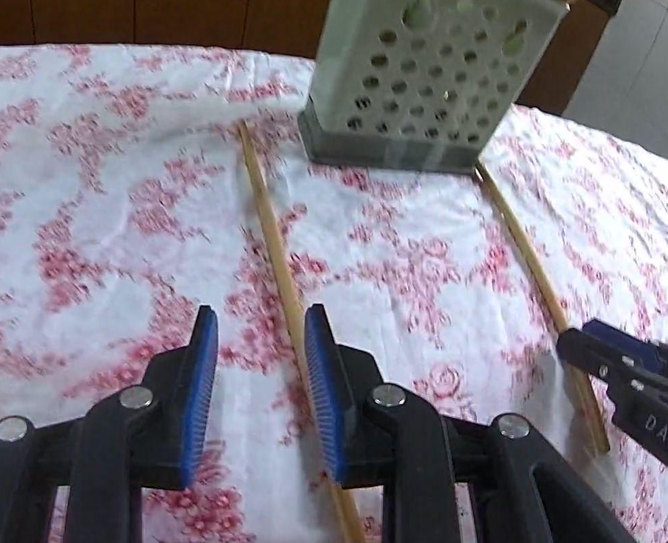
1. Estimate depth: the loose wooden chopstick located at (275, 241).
0.197 m
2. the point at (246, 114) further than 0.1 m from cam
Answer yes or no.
Yes
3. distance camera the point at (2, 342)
0.127 m
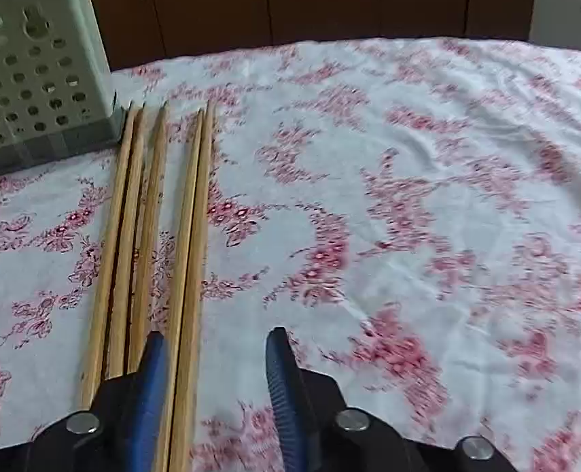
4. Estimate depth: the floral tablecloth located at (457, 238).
0.216 m
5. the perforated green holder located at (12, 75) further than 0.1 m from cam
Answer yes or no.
Yes
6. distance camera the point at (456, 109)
0.313 m
